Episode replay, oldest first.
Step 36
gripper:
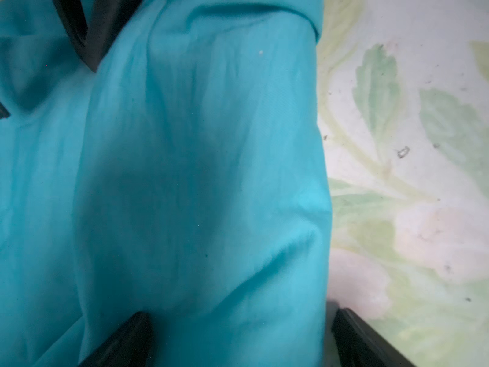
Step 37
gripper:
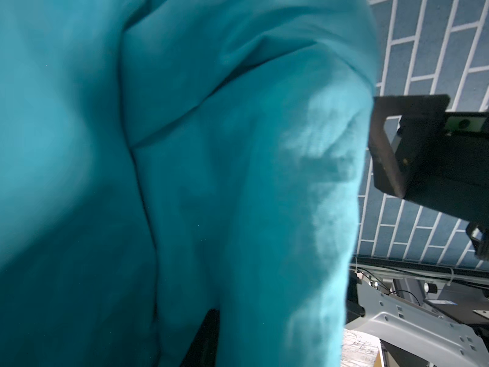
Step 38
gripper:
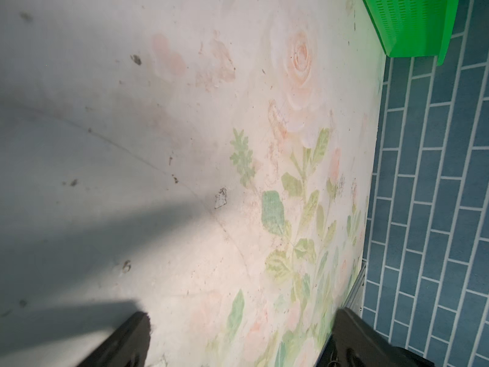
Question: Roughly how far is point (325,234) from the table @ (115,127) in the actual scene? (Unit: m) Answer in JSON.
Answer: {"answer_m": 0.286}

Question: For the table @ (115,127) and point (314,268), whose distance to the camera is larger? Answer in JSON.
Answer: {"answer": "point (314,268)"}

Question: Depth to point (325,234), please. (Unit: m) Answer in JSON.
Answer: {"answer_m": 0.294}

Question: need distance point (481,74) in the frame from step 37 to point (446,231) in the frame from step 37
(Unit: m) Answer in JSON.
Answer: {"answer_m": 0.339}

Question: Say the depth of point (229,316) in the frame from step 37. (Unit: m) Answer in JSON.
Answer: {"answer_m": 0.076}

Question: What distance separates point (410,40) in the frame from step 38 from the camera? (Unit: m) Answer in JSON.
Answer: {"answer_m": 0.384}

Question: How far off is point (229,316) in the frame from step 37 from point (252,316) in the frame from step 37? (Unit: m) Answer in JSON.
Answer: {"answer_m": 0.010}

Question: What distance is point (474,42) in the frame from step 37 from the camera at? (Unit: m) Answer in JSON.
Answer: {"answer_m": 0.364}

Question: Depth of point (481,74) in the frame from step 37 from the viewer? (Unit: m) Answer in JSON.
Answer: {"answer_m": 0.378}

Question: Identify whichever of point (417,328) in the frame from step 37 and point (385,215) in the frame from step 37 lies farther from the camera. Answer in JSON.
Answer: {"answer": "point (385,215) in the frame from step 37"}

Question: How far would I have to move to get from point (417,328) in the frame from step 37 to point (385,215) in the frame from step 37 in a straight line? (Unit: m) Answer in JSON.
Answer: {"answer_m": 0.308}

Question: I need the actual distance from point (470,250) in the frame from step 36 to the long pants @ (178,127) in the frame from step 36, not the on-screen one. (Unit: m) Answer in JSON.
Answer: {"answer_m": 0.140}

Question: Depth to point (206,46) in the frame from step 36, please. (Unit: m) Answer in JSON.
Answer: {"answer_m": 0.096}

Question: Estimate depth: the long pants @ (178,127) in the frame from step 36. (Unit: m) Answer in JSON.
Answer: {"answer_m": 0.098}

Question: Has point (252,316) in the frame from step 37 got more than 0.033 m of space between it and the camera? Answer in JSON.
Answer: {"answer": true}

